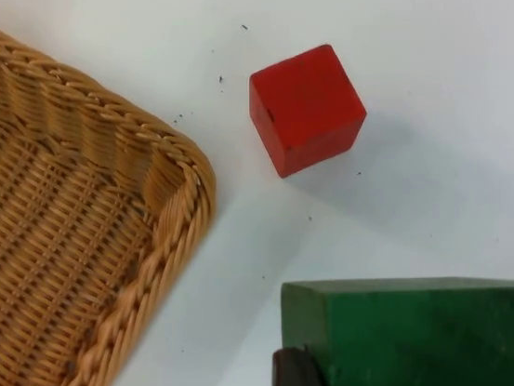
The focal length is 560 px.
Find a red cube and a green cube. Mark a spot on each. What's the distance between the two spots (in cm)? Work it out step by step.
Red cube: at (307, 110), depth ≈ 30.7 cm
Green cube: at (403, 358), depth ≈ 10.1 cm
Gap in the image plane ≈ 9.1 cm
Depth gap = 30.7 − 10.1 = 20.6 cm
Distance = √(gap in the image plane² + depth gap²) = √(9.1² + 20.6²) = 22.5 cm
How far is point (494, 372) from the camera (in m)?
0.101
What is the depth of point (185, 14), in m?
0.383
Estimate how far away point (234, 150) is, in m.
0.358
